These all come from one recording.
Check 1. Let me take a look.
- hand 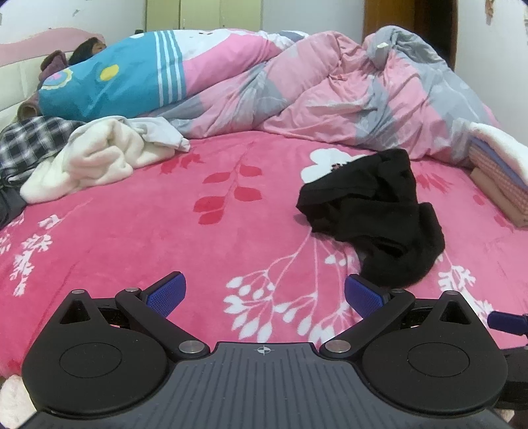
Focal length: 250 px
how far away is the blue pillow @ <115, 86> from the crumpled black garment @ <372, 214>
653 mm
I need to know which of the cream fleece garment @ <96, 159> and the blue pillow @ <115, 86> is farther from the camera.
the blue pillow
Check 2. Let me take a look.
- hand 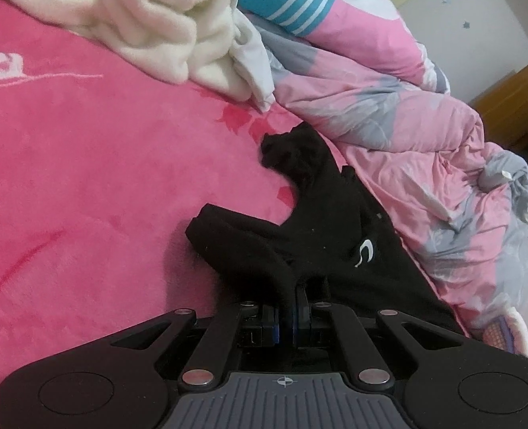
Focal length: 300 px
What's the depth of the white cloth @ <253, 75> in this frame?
341 mm
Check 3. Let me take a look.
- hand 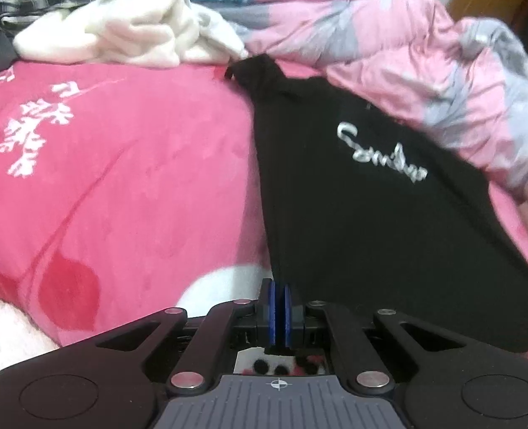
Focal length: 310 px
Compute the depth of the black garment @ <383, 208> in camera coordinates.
349 mm
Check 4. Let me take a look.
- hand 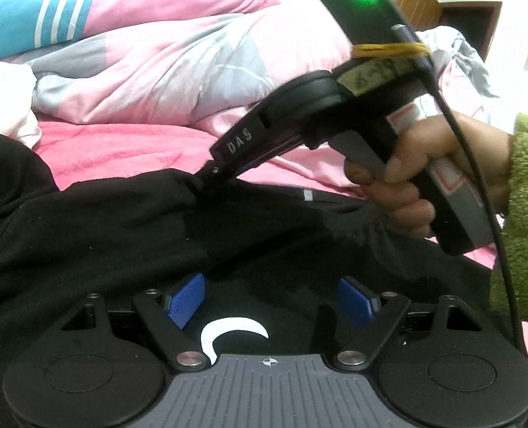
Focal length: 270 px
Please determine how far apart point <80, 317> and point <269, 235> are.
122 mm
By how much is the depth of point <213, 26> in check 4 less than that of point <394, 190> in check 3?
94 mm
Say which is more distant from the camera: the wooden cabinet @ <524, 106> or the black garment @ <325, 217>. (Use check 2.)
the wooden cabinet
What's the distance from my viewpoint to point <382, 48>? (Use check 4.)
79 mm
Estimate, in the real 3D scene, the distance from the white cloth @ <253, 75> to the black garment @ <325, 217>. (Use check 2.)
194 mm
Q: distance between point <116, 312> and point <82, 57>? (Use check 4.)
335 mm
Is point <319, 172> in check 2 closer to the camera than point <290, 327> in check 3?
no
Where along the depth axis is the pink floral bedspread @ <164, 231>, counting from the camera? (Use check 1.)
298 mm
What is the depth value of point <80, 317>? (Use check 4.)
75 mm
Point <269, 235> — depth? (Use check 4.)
173 mm
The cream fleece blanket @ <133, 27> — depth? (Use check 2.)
226 mm
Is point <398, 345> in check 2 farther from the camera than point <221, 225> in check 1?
no
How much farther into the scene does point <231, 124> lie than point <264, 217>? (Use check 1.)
259 mm
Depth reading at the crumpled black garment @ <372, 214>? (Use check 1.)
274 mm
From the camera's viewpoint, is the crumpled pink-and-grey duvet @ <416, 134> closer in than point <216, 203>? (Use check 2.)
no
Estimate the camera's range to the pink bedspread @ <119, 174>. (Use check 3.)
235 mm
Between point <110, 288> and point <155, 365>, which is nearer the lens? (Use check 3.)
point <155, 365>
